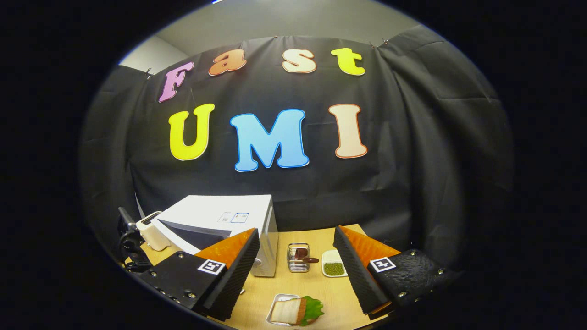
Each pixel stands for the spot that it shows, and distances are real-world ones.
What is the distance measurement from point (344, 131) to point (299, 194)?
392 millimetres

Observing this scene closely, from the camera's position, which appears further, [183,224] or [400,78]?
[400,78]

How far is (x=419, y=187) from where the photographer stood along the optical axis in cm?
52.4

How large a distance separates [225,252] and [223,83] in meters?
0.79

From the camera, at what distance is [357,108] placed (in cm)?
62.7

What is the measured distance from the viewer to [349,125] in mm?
637

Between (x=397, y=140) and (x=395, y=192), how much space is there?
308 millimetres

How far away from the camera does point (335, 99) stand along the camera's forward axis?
0.62 metres

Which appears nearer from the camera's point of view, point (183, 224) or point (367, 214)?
point (183, 224)

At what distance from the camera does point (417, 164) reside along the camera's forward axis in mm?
534

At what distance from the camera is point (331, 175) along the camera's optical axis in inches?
25.93

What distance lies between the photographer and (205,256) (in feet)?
0.24

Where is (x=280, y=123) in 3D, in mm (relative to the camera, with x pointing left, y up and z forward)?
(62, 225, 617)

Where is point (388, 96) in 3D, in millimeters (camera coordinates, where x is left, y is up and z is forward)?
(-516, 452, 591)

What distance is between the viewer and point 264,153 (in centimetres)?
62.9

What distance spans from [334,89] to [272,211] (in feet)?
2.29

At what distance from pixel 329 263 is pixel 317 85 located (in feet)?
2.82

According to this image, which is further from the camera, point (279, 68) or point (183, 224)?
point (279, 68)

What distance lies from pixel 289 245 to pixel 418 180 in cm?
68.3

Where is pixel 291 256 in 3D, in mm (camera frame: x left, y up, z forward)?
(12, -324, 393)

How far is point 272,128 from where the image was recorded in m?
0.62
